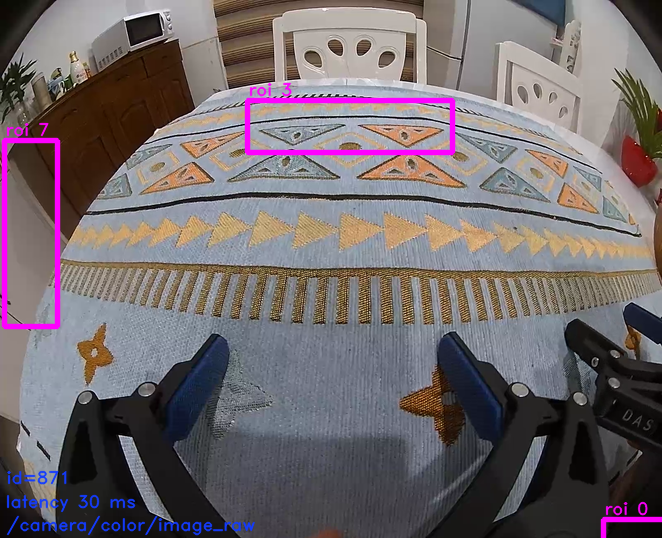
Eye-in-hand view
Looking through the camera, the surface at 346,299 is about 12cm away.
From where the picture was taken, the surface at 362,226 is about 15cm away.
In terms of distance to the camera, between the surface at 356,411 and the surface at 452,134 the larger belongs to the surface at 452,134.
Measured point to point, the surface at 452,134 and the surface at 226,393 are 29cm apart.
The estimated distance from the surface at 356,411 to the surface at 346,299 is 5cm.
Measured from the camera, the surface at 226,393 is 10cm away.
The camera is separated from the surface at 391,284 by 13cm.
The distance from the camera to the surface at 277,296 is 13cm.
